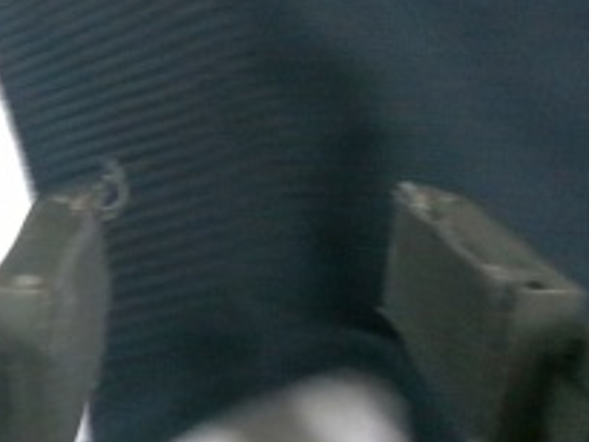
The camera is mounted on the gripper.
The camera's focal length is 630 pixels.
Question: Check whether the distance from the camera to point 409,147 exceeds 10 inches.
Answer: No.

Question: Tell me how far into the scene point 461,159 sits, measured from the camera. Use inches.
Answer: It's roughly 7.2 inches from the lens.

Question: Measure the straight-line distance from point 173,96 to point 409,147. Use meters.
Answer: About 0.066 meters.

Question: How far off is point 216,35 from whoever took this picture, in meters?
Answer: Approximately 0.154 meters.

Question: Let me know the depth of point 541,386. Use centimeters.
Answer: Roughly 8.0 centimeters from the viewpoint.

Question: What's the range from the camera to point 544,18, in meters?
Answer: Somewhere near 0.213 meters.

